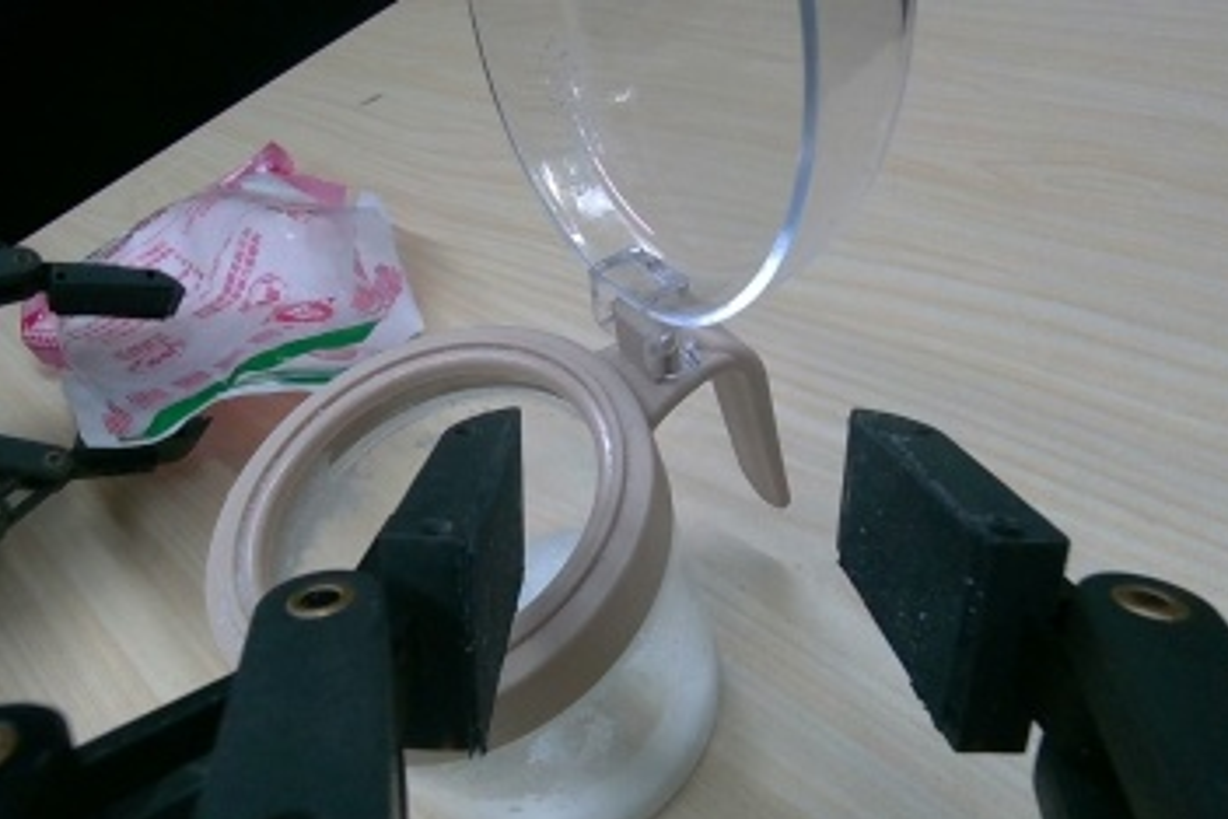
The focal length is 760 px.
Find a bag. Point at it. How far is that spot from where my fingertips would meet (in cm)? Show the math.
Where the fingertips would meet: at (678, 463), depth ≈ 11.2 cm
Bag: at (243, 285), depth ≈ 27.9 cm
Forward = object depth - fingertip depth = 27.9 - 11.2 = 16.7 cm
Right of the fingertips ≈ -14.7 cm
Down from the fingertips ≈ -5.6 cm
Straight-line distance = sqrt(forward^2 + right^2 + down^2) = sqrt(16.7^2 + (-14.7)^2 + (-5.6)^2) = 22.9 cm
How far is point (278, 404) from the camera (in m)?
0.296
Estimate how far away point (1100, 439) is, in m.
0.209
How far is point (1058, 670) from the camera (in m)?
0.069
